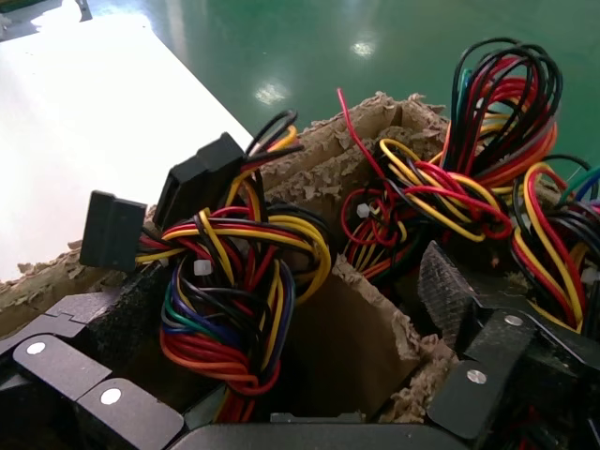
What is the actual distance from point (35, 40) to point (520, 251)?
2.770 feet

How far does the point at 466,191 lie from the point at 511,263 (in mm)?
33

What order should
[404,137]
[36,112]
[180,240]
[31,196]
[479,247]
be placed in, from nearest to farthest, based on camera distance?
[180,240] → [479,247] → [404,137] → [31,196] → [36,112]

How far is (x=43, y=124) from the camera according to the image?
0.569m

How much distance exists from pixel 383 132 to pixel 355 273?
0.257 ft

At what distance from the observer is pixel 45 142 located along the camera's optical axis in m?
0.547

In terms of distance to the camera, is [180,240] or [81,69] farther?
[81,69]

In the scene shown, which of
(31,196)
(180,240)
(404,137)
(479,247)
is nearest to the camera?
(180,240)

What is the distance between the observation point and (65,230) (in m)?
0.462

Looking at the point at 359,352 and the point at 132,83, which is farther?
the point at 132,83

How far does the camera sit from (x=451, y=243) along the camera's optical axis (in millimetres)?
173

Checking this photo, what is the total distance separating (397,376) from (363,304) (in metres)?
0.029

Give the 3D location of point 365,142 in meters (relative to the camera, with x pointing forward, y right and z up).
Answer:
(0.201, 0.031, 0.040)

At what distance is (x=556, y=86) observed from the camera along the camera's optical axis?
0.142 meters

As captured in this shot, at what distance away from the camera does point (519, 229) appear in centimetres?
15.2

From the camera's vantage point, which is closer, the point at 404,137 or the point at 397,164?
the point at 397,164

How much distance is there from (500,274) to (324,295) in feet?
0.229

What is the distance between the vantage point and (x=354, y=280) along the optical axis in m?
0.166

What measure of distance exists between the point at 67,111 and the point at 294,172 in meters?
0.557

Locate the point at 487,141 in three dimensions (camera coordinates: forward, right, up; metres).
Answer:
(0.182, 0.080, 0.036)

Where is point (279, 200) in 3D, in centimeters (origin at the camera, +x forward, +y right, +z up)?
(17.6, -0.9, 1.1)

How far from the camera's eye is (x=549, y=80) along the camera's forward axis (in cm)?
14.3

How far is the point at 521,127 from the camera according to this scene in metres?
0.151
